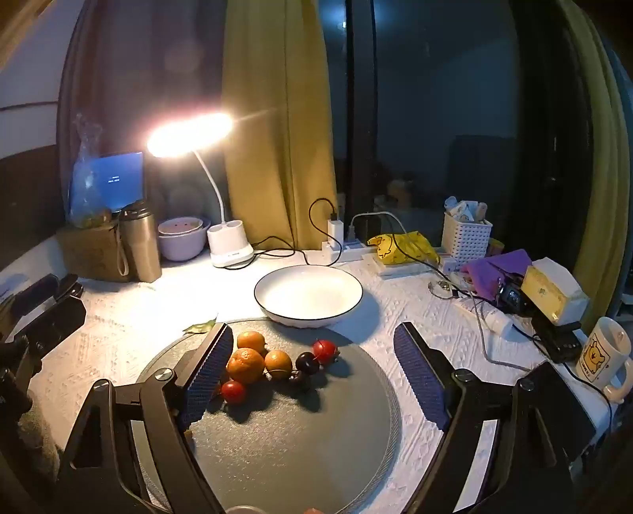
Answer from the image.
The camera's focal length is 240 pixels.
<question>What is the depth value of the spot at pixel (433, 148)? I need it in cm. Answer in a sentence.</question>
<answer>The camera sees the spot at pixel (433, 148) at a depth of 57.8cm.</answer>
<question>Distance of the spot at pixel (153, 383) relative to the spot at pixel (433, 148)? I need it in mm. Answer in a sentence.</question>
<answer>A straight line from the spot at pixel (433, 148) to the spot at pixel (153, 383) would be 737mm long.</answer>
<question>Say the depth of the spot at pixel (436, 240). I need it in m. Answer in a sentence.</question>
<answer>Seen from the camera, the spot at pixel (436, 240) lies at a depth of 0.714m.</answer>
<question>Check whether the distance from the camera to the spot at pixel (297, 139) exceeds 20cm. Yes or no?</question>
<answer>Yes</answer>
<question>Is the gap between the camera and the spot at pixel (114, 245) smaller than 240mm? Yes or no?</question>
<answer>No</answer>
